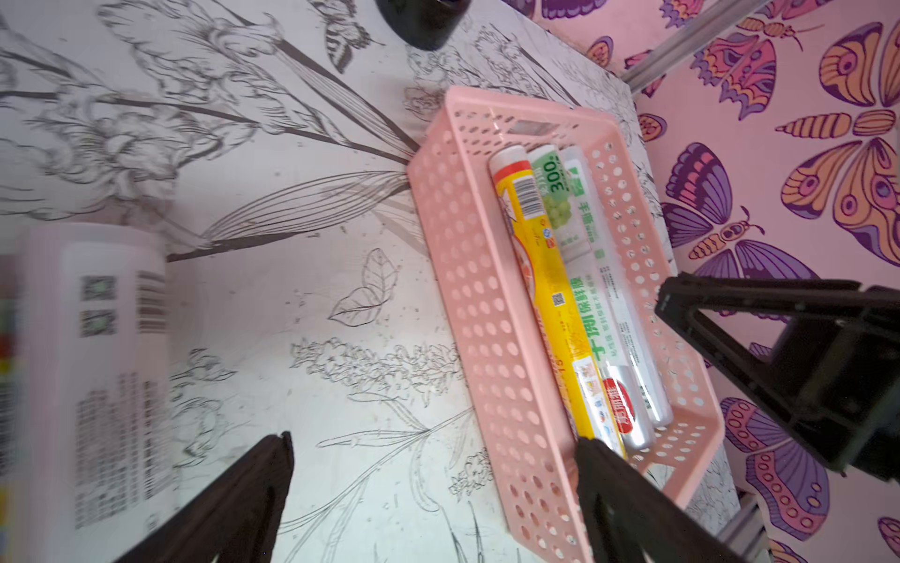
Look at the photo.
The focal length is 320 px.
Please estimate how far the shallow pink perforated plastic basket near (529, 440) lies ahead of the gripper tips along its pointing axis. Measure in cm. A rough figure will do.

8

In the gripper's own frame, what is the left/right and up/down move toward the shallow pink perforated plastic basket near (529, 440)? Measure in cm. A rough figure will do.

right: 6; down: 10

